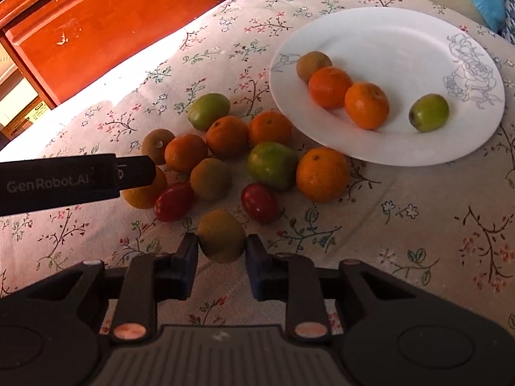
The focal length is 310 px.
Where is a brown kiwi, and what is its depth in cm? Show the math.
Location: (220, 233)
Edges: (213, 210), (230, 262)
Span in pixels = √((230 − 213)² + (262 − 210)²) = 55 px
True span ≈ 2.5 cm
Distance from the camera = focal length × true span / span in pixels = 310 × 2.5 / 55 = 14.1 cm
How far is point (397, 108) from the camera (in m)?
0.194
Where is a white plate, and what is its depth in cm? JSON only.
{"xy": [381, 30], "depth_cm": 25.0}
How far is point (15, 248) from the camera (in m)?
0.235
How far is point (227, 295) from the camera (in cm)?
16.2
